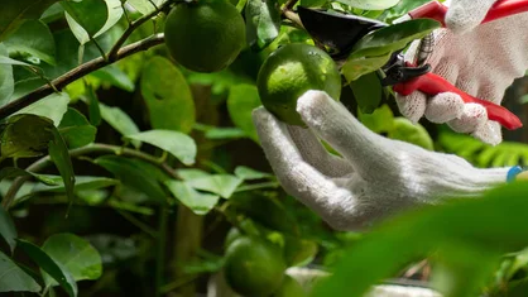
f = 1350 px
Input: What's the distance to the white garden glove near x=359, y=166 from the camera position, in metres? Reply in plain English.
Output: Measured from the camera, the white garden glove near x=359, y=166 is 0.966 m away.
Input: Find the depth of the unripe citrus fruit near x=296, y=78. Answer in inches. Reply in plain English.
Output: From the viewpoint of this photo, the unripe citrus fruit near x=296, y=78 is 35.5 in away.
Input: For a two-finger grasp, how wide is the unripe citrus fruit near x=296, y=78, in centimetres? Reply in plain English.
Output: The span of the unripe citrus fruit near x=296, y=78 from edge to edge is 5.4 cm.
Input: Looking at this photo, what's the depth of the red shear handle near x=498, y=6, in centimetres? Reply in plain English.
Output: The camera sees the red shear handle near x=498, y=6 at a depth of 109.8 cm.
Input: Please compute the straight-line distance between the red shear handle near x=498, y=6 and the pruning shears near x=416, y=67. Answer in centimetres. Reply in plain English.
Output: Going straight from the red shear handle near x=498, y=6 to the pruning shears near x=416, y=67 covers 11.4 cm.
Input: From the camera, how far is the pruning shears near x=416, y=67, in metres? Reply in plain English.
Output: The pruning shears near x=416, y=67 has a depth from the camera of 1.022 m.
